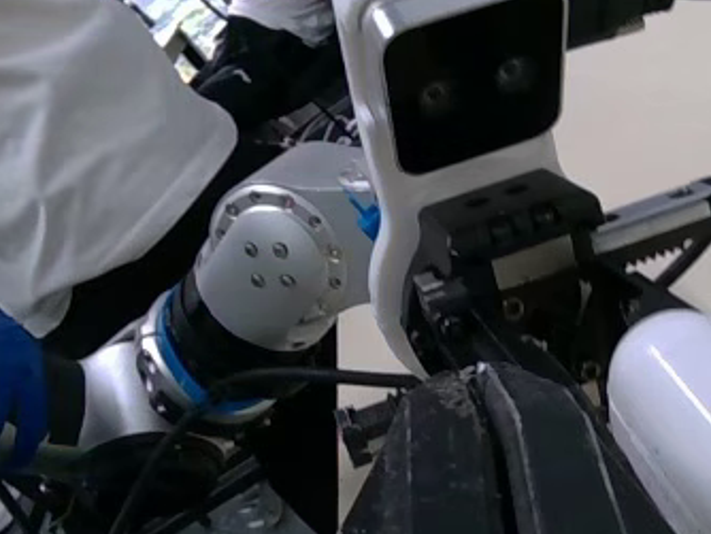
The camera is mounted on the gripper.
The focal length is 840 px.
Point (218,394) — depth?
34.3 cm.

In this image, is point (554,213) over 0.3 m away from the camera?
No.

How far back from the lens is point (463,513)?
6.5 cm.

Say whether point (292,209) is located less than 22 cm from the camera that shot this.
No.

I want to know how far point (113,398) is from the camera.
36.2 cm.

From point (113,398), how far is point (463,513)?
32.0 cm.

